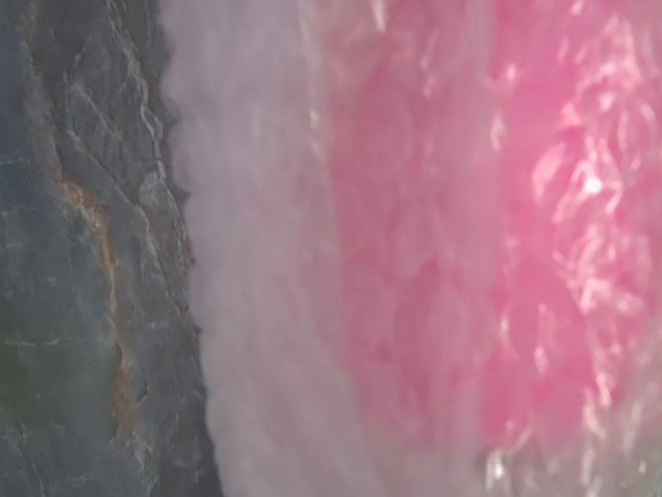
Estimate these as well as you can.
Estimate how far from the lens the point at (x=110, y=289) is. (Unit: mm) Around 204 mm
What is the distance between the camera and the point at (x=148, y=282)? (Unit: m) Around 0.197 m
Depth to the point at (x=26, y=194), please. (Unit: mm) Around 215 mm
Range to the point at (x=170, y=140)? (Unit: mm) Around 191 mm
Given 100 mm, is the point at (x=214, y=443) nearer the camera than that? No
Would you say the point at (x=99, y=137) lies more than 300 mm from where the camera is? No
